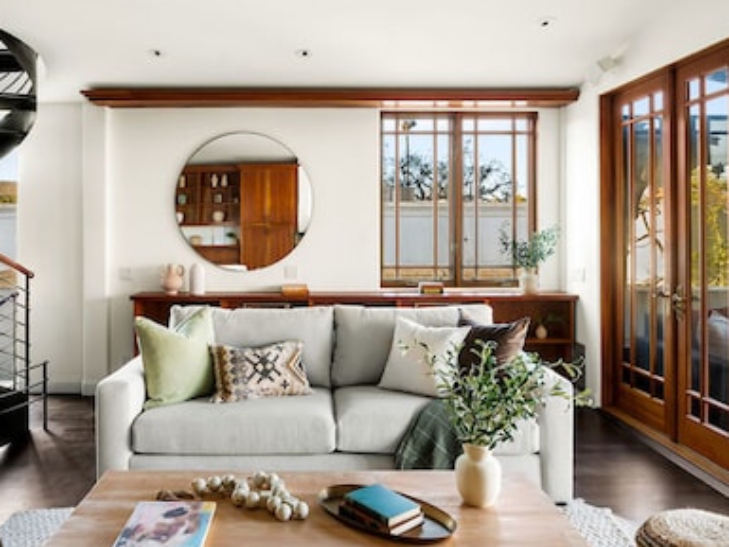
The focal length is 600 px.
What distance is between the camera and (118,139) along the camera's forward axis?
4844 millimetres

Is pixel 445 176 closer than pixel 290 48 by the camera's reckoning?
No

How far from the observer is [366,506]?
66.7 inches

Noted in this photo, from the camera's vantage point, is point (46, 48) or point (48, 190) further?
point (48, 190)

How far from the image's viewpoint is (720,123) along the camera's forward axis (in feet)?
11.2

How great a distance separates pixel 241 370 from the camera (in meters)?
2.99

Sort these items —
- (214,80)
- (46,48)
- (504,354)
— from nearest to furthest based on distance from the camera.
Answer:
1. (504,354)
2. (46,48)
3. (214,80)

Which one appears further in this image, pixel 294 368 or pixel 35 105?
pixel 35 105

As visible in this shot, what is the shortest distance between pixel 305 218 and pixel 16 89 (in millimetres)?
2630

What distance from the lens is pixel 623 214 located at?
173 inches

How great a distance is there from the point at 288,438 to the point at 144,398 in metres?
0.76

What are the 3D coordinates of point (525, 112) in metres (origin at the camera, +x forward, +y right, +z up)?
(5.24, 1.36, 1.38)

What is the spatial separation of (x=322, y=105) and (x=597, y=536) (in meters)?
3.62

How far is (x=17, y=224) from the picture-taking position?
4902 mm

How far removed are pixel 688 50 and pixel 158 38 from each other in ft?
10.3

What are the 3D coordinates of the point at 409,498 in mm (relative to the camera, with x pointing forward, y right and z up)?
(1860, 134, -696)

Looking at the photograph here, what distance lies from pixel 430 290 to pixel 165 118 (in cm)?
262

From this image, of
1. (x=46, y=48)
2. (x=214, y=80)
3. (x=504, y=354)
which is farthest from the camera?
(x=214, y=80)

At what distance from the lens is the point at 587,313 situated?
4718 millimetres

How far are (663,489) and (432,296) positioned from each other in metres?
2.05

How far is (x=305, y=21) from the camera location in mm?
3558

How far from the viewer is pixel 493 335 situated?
299 cm

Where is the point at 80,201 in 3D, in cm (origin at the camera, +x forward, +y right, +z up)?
(496, -247, 62)
